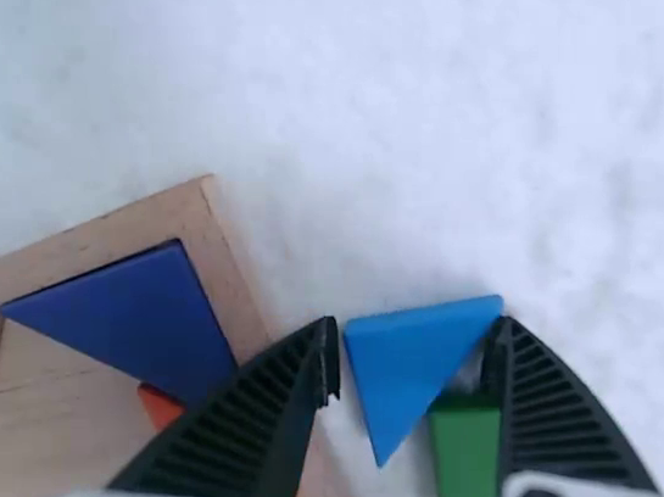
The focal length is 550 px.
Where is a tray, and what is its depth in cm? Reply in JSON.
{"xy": [227, 245], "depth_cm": 11.7}
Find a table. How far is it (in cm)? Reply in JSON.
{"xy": [523, 113], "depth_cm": 10.6}
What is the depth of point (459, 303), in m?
0.117
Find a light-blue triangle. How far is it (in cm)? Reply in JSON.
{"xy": [402, 361], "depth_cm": 11.9}
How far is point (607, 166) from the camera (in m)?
0.106
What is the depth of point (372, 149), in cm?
11.1
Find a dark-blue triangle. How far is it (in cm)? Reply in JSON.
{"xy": [127, 314], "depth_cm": 12.0}
